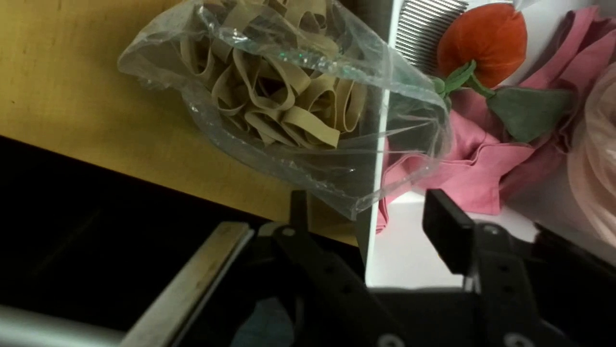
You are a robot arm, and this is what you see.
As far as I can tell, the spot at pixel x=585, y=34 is 38 cm from the camera.
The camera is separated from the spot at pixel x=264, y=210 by 47 cm.
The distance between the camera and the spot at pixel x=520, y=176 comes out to 43 cm.
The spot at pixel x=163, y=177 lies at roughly 44 cm from the camera.
